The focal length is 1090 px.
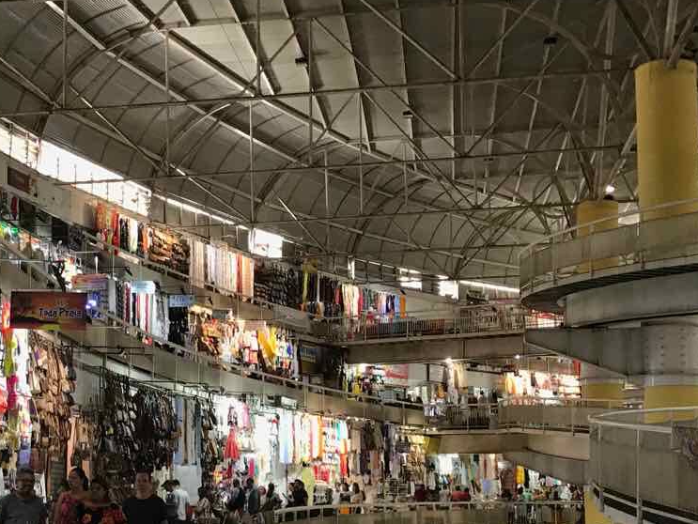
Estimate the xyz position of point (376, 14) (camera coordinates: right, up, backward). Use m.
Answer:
(0.58, 5.79, -26.60)

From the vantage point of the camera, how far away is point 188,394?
72.2 ft

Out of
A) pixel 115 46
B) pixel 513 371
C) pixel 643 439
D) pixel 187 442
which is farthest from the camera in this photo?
pixel 513 371

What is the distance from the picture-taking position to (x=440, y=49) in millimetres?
30039

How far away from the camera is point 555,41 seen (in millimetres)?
30276

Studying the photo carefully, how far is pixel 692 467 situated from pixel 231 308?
17.6 m

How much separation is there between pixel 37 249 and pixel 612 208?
62.5 feet

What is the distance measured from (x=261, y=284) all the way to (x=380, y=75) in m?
6.72

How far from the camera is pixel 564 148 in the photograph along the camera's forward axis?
103 ft

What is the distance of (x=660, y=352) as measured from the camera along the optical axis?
23.2m

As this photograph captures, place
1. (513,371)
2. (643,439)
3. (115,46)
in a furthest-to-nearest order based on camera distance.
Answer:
1. (513,371)
2. (115,46)
3. (643,439)

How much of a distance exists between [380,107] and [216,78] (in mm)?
5406

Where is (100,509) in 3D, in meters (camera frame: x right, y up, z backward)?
(-2.40, -2.38, -10.15)

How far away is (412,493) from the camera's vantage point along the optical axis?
35981mm

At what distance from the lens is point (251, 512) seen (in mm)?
16676

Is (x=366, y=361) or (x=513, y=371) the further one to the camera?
(x=513, y=371)

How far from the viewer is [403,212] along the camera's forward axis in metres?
41.1

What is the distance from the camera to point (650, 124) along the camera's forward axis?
22.6m

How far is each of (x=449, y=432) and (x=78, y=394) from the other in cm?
2196

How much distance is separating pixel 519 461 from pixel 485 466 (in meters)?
8.01

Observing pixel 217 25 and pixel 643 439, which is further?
pixel 217 25

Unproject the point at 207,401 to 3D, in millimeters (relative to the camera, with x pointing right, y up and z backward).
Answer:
(-3051, -2997, -23091)

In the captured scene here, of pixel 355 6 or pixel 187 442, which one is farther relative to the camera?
pixel 355 6
